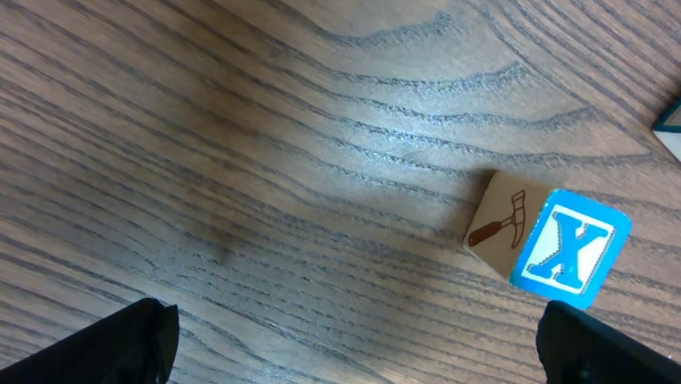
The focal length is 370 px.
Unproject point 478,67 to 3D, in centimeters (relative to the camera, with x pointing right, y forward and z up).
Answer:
(4.6, 12.2, 4.2)

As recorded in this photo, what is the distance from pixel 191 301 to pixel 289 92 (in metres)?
0.078

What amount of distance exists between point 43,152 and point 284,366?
0.106 meters

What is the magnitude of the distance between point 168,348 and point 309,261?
0.049m

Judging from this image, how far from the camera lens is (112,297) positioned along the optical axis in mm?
123

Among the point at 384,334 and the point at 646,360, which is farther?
the point at 384,334

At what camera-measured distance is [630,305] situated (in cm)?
15.0

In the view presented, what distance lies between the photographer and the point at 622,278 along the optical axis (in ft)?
0.483

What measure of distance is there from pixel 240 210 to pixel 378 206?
4.7 cm

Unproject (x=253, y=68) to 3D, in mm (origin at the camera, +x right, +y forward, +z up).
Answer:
(-27, 114, 38)

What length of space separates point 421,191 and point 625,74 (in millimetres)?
84

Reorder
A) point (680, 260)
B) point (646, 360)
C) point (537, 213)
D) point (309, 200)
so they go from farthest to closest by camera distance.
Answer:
point (680, 260), point (309, 200), point (537, 213), point (646, 360)

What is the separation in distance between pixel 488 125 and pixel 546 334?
7.0 cm

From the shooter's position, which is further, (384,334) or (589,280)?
(384,334)

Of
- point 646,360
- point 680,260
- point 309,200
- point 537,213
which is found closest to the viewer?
point 646,360

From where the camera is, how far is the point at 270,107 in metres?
0.117

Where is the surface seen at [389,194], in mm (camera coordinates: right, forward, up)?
(17, 128, -1)

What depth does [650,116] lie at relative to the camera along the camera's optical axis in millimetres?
134

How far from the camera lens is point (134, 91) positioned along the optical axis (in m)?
0.111

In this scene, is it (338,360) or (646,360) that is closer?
(646,360)

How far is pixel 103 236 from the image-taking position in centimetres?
11.9

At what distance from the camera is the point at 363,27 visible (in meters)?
0.115

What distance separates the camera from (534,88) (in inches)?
4.96
